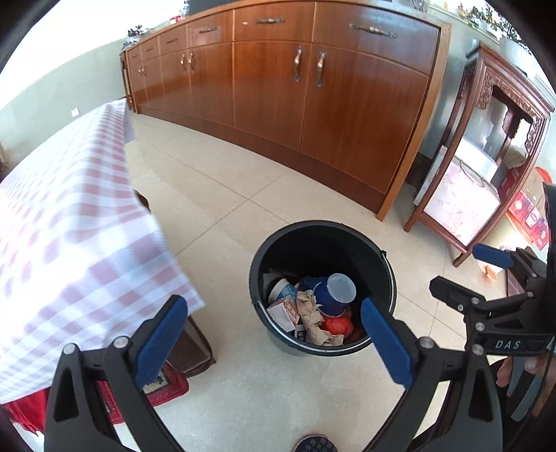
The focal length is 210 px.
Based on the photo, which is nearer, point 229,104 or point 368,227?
point 368,227

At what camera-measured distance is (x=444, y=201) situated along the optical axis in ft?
1.864

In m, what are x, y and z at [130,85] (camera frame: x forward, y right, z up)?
(1.347, -1.404, 1.507)

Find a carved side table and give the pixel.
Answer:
(487, 146)

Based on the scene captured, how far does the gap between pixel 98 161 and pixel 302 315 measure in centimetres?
40.9

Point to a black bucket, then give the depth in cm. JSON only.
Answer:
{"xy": [323, 250], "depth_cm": 43.9}

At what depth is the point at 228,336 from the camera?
0.473 meters

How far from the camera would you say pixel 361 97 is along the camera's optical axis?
0.512 meters

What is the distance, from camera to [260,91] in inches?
28.37

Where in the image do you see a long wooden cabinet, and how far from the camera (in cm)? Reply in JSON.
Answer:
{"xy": [313, 90], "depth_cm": 59.6}

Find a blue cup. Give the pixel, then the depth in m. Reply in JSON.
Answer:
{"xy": [334, 296], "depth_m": 0.382}

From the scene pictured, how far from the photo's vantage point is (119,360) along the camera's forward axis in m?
0.053

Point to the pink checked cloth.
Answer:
(63,216)

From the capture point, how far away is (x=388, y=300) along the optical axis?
297mm

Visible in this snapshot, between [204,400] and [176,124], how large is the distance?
158.5 centimetres

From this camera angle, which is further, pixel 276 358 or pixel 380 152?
pixel 380 152

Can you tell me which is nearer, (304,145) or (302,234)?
(302,234)

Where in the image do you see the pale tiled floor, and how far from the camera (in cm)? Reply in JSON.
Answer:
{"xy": [222, 216], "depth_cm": 72.0}

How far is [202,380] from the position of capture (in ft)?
1.301

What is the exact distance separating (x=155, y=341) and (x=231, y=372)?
44.2 centimetres

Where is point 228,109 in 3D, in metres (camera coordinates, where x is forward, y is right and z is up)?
(0.891, -0.212, 0.627)

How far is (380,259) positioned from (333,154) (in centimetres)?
51.6

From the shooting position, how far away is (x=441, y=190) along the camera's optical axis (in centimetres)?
55.8
